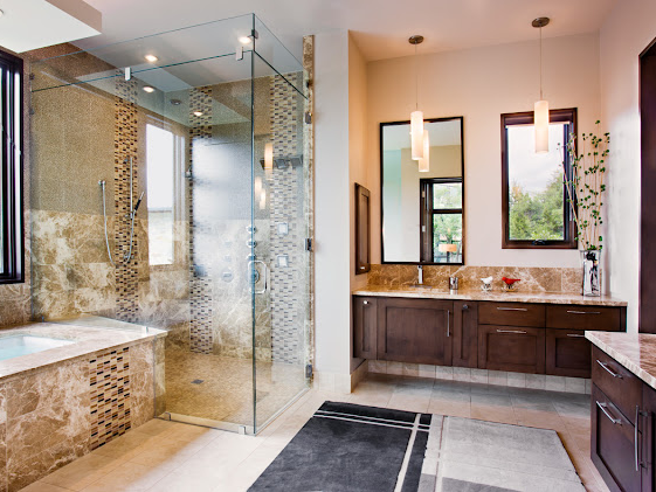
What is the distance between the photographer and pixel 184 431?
8.53 ft

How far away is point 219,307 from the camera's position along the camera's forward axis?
278 centimetres

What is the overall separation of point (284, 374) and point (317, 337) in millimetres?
444

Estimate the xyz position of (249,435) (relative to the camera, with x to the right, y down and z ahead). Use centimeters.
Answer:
(-50, 120, 256)

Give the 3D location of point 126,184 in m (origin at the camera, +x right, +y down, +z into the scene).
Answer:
(-1.42, -0.44, 2.87)

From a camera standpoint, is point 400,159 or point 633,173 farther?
point 400,159

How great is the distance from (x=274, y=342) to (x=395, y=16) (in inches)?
104

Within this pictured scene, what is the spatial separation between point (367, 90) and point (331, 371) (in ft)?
8.62

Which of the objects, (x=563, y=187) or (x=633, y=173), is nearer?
(x=633, y=173)

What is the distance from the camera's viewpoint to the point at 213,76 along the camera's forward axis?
2.73 metres

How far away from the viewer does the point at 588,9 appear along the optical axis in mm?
2985

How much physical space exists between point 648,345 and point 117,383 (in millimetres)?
2878

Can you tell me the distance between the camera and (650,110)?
2528mm

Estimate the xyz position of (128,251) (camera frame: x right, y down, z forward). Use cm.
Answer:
(-142, 4, 289)

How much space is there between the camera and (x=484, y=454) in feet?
7.58

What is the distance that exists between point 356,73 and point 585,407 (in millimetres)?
3247

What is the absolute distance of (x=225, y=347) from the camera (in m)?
2.76

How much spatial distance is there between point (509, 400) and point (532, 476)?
113cm

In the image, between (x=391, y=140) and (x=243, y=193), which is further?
(x=391, y=140)

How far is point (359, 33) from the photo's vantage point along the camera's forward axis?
335cm

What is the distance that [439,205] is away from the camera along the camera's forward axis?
12.1ft
